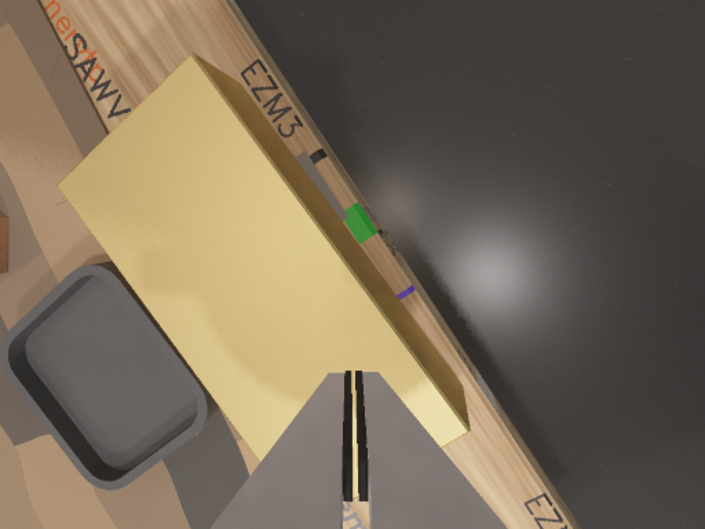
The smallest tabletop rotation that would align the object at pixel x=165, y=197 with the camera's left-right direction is 53°.
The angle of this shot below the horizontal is 77°.
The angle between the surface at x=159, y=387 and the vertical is 90°.
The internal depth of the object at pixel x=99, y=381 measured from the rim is 0.8 cm.
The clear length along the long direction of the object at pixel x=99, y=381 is 7.3 cm.
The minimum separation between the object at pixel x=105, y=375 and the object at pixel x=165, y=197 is 1.8 cm.
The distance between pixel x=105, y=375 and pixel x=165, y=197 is 9.6 cm.
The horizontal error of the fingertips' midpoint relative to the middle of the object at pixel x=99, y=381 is 11.5 cm.
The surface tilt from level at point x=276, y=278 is 0°.
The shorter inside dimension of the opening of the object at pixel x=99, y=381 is 6.3 cm.
